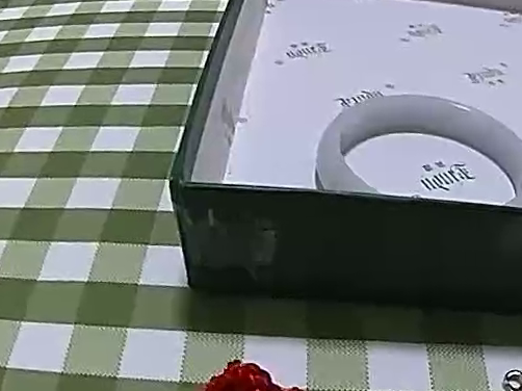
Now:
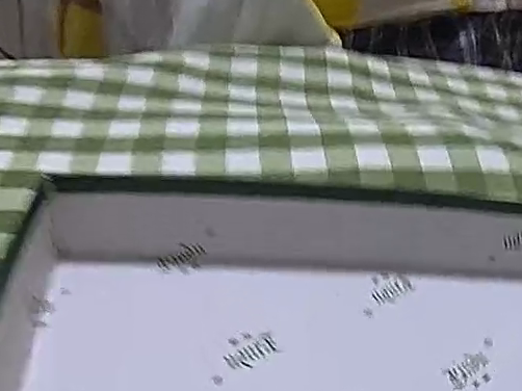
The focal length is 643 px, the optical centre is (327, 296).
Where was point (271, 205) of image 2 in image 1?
out of view
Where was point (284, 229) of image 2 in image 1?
out of view
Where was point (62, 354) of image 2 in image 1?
[287, 23]
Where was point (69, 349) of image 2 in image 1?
[291, 22]
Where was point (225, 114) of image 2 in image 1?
out of view
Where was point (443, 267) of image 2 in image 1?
out of view
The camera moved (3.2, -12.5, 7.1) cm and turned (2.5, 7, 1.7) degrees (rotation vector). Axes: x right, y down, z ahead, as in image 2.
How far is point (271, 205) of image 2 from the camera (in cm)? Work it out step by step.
Match in image 1: out of view, so can't triangulate
Depth: about 21.8 cm
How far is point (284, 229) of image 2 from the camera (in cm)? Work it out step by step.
Match in image 1: out of view, so can't triangulate
Depth: about 22.5 cm
